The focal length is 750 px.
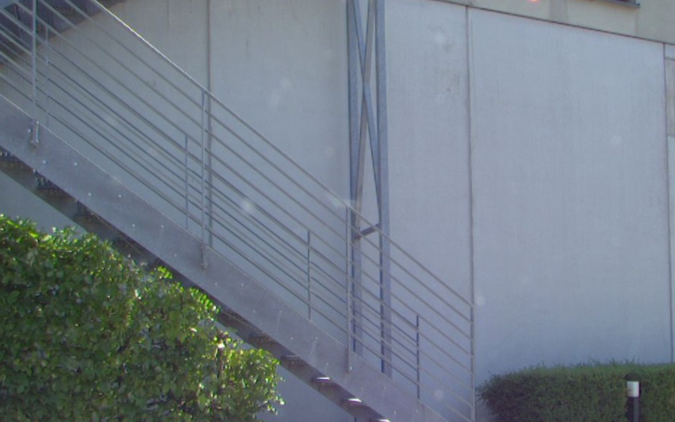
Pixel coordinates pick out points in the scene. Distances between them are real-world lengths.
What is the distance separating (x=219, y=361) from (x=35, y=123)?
1.87 m

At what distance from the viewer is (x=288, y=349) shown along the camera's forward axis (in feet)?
20.6

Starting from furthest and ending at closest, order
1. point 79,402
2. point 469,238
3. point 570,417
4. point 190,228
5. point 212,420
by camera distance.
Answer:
point 469,238, point 570,417, point 190,228, point 212,420, point 79,402

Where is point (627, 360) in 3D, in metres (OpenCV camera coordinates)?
(3.55, 1.74, 8.77)

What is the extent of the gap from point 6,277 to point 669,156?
25.8 ft

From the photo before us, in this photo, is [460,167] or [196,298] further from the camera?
[460,167]

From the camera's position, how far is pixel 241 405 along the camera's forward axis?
5.18m

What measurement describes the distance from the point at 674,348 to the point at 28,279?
7.58 meters

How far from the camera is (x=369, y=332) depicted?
21.7 ft

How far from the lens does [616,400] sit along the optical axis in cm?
723

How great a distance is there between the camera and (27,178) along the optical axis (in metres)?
5.91

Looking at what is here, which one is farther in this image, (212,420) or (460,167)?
(460,167)

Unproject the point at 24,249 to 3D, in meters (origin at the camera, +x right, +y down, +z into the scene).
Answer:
(-1.91, 0.24, 4.85)

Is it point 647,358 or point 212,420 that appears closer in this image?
point 212,420

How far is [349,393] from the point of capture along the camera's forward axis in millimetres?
6390

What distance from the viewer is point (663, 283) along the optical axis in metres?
9.13

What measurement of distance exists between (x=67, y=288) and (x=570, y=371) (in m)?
4.76

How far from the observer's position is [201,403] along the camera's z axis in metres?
5.35

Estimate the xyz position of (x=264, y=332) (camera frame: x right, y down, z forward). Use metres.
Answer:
(-0.59, 0.97, 6.21)

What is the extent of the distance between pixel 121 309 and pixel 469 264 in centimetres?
444

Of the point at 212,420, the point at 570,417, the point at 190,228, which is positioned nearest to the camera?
the point at 212,420

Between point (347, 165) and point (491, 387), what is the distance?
107 inches

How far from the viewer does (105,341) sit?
485 centimetres
